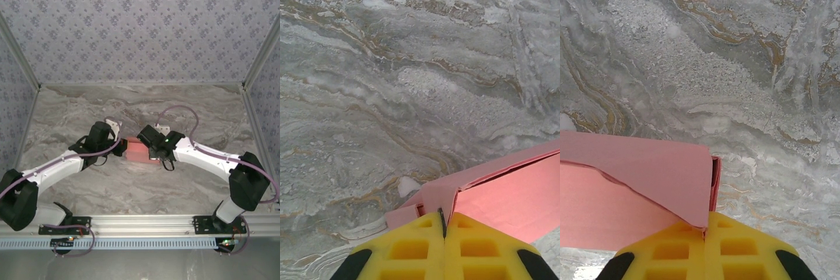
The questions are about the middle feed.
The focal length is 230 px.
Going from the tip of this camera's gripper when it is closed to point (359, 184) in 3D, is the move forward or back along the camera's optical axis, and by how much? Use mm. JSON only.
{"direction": "forward", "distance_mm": 112}

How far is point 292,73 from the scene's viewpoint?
22.3 centimetres

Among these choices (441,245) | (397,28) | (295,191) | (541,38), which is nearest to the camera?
(441,245)

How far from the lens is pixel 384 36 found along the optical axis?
266 mm

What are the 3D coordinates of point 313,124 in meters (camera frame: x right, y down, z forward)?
(-0.094, -0.014, 0.212)

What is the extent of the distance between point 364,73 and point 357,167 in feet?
0.326

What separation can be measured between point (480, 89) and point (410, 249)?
24.1 centimetres

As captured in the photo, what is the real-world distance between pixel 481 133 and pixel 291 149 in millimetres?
186

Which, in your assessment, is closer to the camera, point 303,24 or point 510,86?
point 303,24

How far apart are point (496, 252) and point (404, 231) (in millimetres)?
29

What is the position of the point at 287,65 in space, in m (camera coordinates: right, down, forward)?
(-0.123, -0.070, 0.224)

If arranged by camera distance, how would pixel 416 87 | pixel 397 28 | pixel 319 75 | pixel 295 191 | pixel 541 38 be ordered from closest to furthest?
pixel 295 191 → pixel 319 75 → pixel 416 87 → pixel 397 28 → pixel 541 38

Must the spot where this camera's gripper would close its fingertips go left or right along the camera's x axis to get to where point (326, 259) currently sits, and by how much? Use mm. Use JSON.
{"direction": "left", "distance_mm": 81}

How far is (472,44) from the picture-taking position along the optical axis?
0.302m

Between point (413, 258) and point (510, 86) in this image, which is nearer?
point (413, 258)

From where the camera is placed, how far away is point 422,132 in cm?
23.8

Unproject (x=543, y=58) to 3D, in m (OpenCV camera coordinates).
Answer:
(0.189, -0.125, 0.334)

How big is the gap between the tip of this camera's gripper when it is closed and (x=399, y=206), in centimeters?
12.0

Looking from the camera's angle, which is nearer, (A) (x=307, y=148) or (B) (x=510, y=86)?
(A) (x=307, y=148)

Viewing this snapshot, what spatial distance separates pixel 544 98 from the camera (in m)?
0.305

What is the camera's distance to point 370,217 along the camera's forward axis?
197 mm

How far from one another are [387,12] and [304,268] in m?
0.275

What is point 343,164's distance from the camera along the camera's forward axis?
8.14 inches

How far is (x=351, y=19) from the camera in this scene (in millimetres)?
262

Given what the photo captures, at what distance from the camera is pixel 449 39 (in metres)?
0.293

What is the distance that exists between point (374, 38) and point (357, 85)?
6.6 cm

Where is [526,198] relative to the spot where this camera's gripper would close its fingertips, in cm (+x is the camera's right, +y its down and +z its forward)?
(5.9, 0.3, 4.9)
